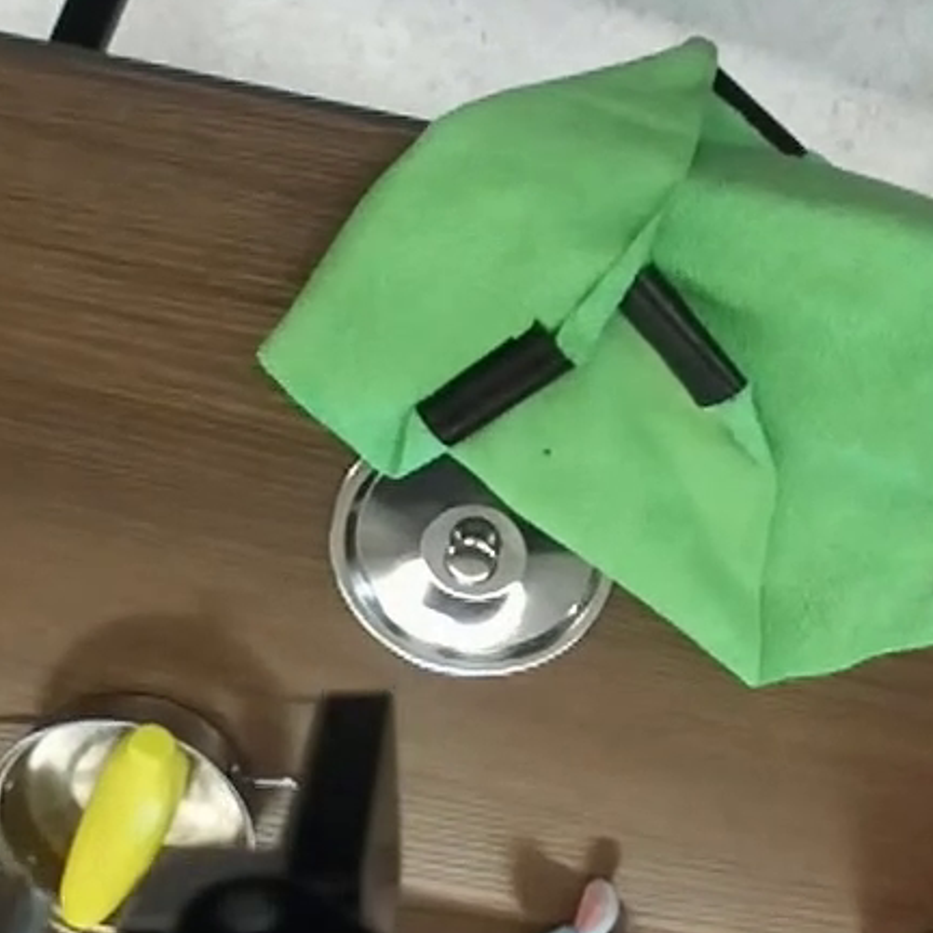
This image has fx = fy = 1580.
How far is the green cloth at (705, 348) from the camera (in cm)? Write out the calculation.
Actual span ≈ 13.8 cm
Edges: (585, 559), (814, 160)
Apparent span = √((814 − 585)² + (559 − 160)²) = 460 px
Distance from the camera = focal length × actual span / apparent span = 1580 × 13.8 / 460 = 47.4 cm
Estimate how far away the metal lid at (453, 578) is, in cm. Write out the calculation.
Actual span ≈ 9.2 cm
Edges: (340, 492), (554, 656)
Apparent span = √((554 − 340)² + (656 − 492)²) = 270 px
Distance from the camera = focal length × actual span / apparent span = 1580 × 9.2 / 270 = 53.8 cm
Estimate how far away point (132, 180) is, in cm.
48.9
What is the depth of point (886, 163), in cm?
113.4
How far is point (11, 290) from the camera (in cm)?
50.8
